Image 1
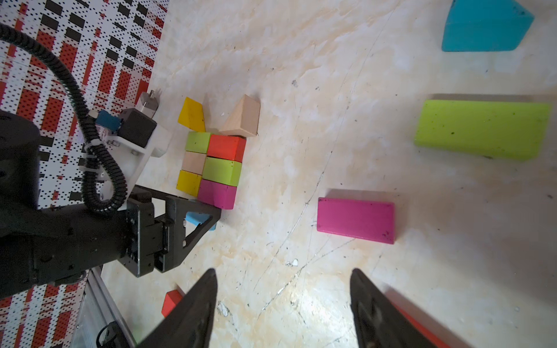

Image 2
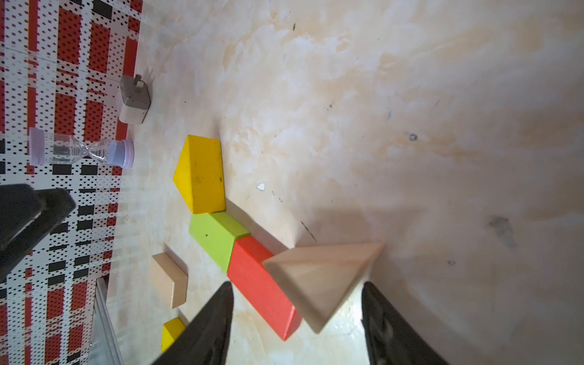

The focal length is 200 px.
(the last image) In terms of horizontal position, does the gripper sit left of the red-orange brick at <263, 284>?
No
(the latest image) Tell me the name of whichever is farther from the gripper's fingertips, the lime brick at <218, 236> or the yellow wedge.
yellow wedge
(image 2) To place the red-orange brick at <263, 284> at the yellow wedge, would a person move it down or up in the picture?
up
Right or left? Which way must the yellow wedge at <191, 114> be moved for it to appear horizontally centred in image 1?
right
